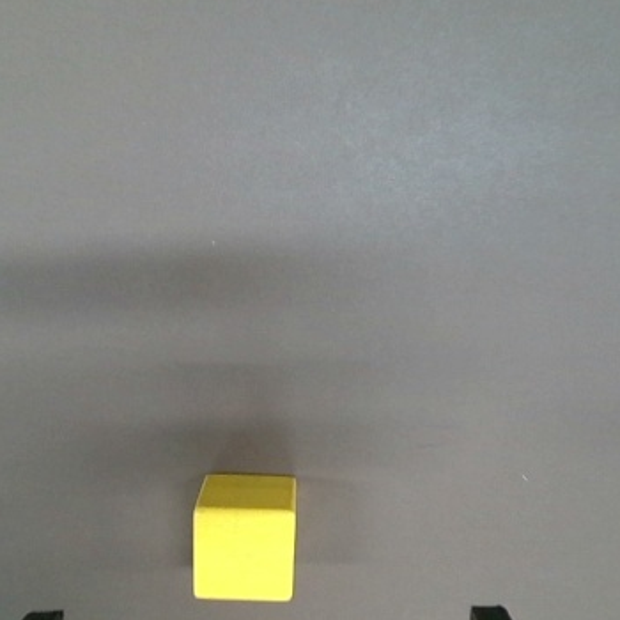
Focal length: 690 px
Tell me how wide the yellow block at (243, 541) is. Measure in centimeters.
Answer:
Approx. 5.1 cm
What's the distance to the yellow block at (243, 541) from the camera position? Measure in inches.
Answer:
Approx. 13.0 in
